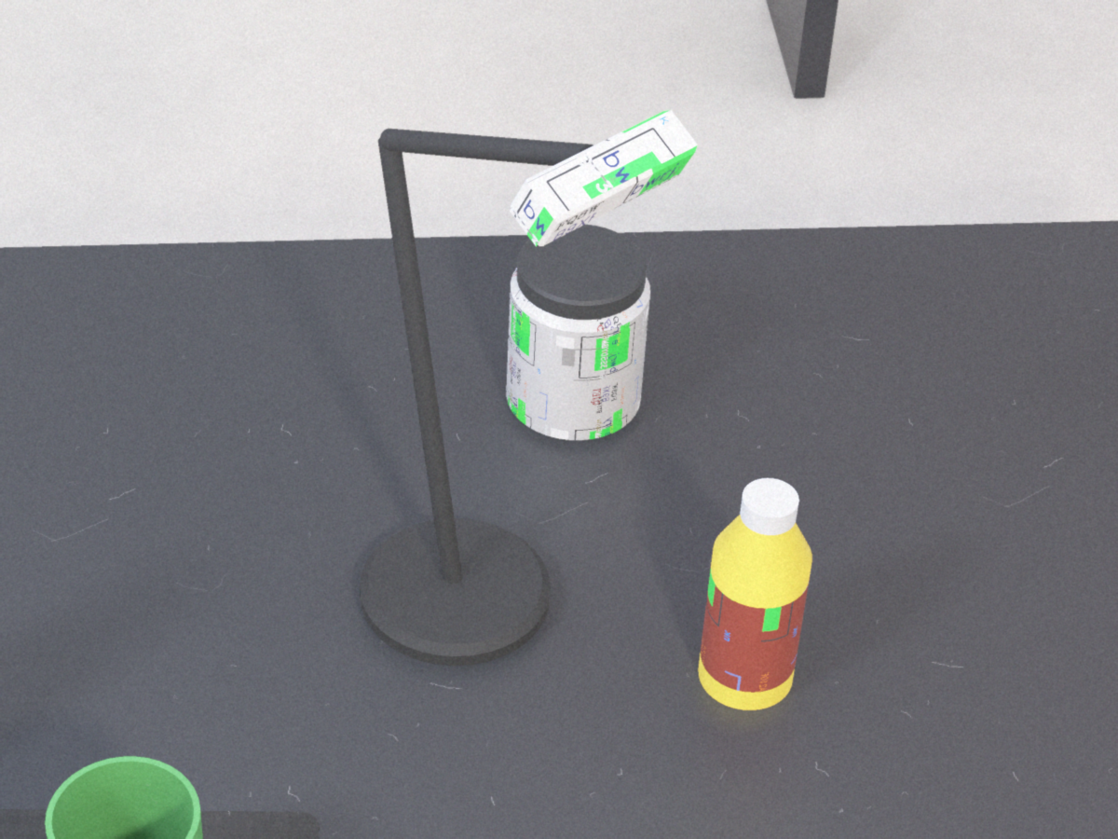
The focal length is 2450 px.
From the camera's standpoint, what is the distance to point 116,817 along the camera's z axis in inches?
47.73

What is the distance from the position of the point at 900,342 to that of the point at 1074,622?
0.260 metres

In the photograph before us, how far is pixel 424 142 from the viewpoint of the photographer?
4.038 feet

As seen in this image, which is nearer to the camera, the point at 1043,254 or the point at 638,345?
the point at 638,345

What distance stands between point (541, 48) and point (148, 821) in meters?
1.873

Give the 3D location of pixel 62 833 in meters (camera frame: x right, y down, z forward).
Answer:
(-0.240, 0.200, 1.185)

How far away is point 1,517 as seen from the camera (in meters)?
1.467

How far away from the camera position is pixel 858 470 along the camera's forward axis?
1531mm

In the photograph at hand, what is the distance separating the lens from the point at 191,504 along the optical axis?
58.35 inches

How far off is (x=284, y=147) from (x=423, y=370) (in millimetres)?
1503

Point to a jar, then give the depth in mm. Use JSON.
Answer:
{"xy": [578, 334], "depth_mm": 1473}

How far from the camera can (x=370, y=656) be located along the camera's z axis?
55.04 inches

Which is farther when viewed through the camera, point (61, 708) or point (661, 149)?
point (61, 708)

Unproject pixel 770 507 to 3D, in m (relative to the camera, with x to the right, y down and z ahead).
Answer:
(0.112, 0.047, 1.301)

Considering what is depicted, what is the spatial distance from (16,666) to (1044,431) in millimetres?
656

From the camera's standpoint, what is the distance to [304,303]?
1.627 meters

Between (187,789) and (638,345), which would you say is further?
(638,345)

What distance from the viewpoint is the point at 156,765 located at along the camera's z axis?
1185 mm
